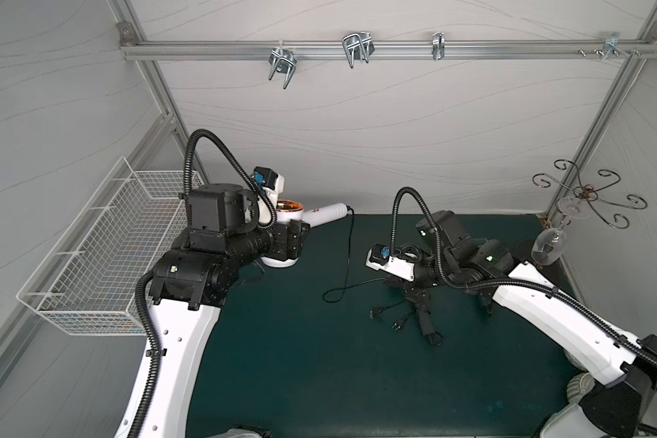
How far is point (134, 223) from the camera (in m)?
0.777
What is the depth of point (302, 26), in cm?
80.4
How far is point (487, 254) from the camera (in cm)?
52.8
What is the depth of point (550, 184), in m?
0.854
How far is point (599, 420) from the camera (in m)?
0.478
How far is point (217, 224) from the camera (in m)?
0.452
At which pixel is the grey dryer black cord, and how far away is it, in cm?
(398, 326), 95.5 cm
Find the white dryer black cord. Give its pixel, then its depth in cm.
(323, 380), 86.0 cm
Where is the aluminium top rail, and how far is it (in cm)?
(656, 49), 80.4 cm
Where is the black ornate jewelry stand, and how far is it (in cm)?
(583, 202), 85.2 cm
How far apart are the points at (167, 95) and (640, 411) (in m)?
1.155
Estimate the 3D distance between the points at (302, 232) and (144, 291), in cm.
24.6
